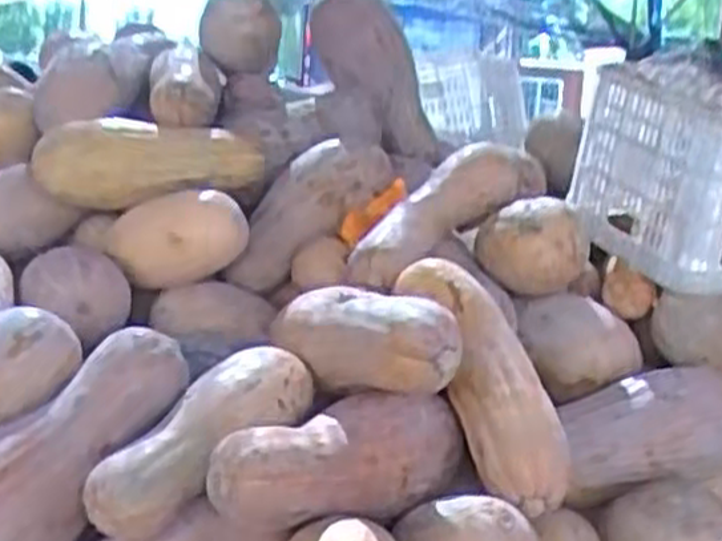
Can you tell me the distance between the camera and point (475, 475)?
1533 mm

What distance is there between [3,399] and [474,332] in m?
0.637

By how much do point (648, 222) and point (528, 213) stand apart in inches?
8.10

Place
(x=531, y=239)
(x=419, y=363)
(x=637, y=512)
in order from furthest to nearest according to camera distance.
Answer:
(x=531, y=239), (x=637, y=512), (x=419, y=363)

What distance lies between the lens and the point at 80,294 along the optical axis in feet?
4.791

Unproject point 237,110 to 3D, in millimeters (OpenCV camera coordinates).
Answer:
(-242, -313, 2011)

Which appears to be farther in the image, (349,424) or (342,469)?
(349,424)

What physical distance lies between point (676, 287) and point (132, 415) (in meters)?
0.905

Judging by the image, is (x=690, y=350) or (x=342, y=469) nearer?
(x=342, y=469)

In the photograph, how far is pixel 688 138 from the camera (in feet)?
5.489

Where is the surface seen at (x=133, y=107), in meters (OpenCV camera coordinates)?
(-0.369, -0.266, 1.673)

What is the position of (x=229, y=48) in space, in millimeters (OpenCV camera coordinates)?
(-229, -387, 1791)

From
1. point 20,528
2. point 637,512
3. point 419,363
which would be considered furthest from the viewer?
point 637,512

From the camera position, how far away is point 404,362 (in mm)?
1295

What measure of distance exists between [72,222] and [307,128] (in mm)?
448

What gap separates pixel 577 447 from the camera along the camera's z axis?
4.694 ft

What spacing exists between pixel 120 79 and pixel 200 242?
354 millimetres

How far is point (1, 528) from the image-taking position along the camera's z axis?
1.141 meters

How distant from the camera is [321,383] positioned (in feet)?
4.561

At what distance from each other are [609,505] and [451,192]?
0.573 metres

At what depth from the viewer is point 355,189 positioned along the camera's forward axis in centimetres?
176.0

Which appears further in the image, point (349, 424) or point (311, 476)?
point (349, 424)

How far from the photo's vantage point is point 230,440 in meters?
1.194
